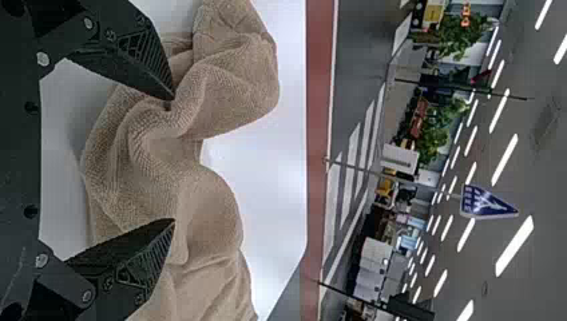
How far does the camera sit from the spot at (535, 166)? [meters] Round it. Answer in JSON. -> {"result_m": 4.46}
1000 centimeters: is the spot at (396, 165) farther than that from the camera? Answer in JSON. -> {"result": false}
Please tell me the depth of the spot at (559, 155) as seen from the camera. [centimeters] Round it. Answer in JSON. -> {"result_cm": 381}
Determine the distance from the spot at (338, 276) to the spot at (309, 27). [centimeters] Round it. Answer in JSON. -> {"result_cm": 586}
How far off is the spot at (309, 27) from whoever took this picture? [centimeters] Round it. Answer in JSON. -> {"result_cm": 236}
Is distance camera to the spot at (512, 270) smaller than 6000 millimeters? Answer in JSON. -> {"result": true}
